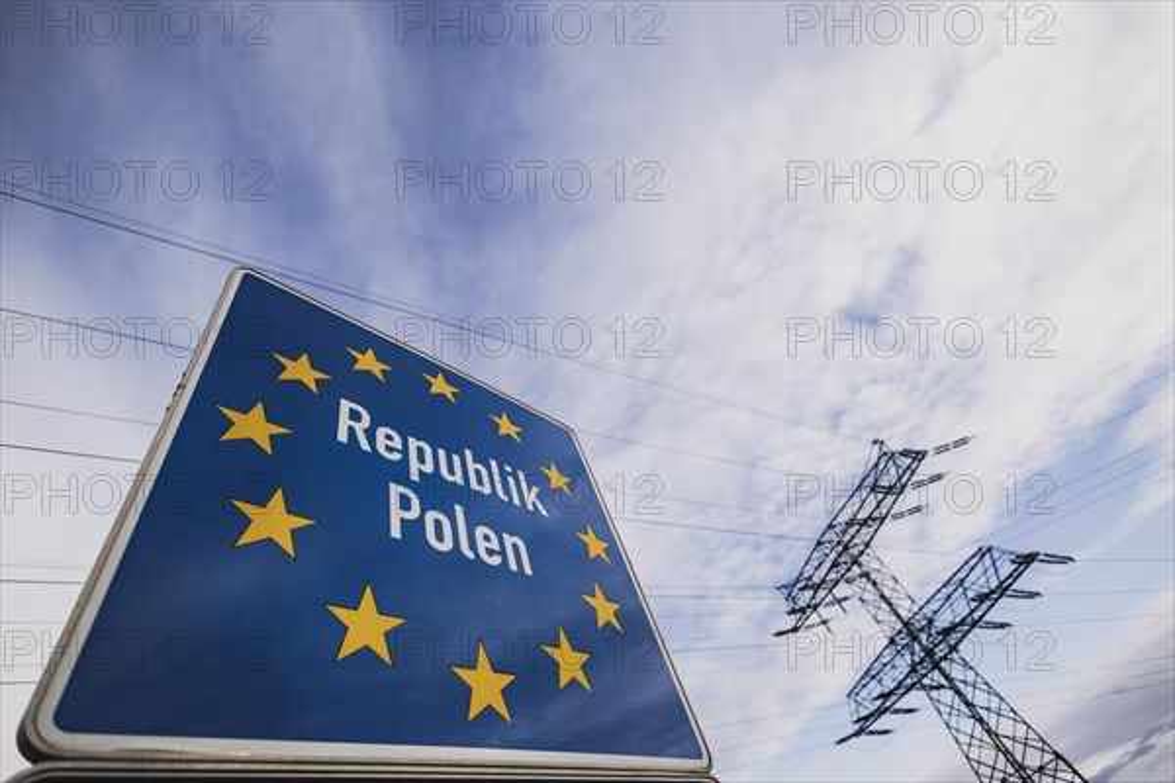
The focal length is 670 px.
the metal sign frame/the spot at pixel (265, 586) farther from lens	the spot at pixel (265, 586)
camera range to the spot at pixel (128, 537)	153 centimetres
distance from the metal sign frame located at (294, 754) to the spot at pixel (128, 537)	62 centimetres
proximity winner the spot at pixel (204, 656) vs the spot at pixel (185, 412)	the spot at pixel (204, 656)
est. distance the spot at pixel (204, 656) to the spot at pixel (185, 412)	70 centimetres
